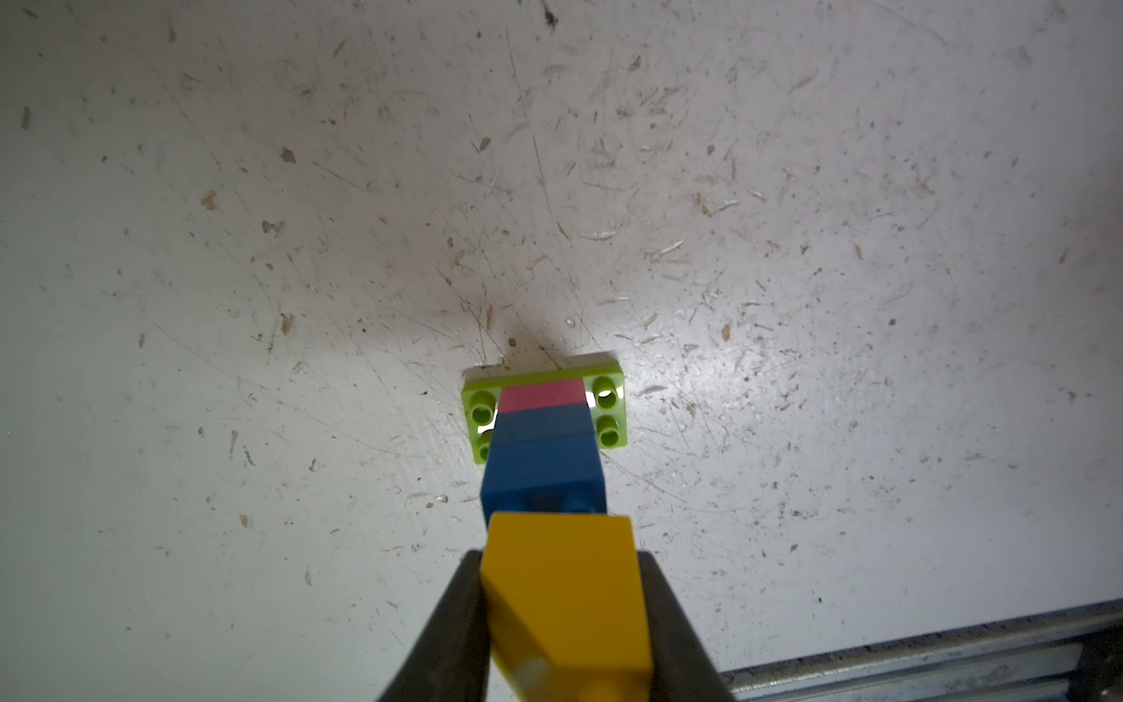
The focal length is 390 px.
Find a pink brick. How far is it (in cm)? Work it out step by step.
Pixel: (541, 395)
Edges: (499, 401), (585, 390)
Size in pixels = sqrt((585 - 499)^2 + (401 - 390)^2) = 87 px
Actual size: about 3.1 cm
Distance = focal length * actual size / size in pixels = 390 * 3.1 / 87 = 13.9 cm
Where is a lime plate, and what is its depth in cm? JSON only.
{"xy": [607, 389], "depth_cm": 15.2}
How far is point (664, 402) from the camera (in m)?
0.165
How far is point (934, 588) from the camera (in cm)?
20.8
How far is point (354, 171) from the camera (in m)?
0.131
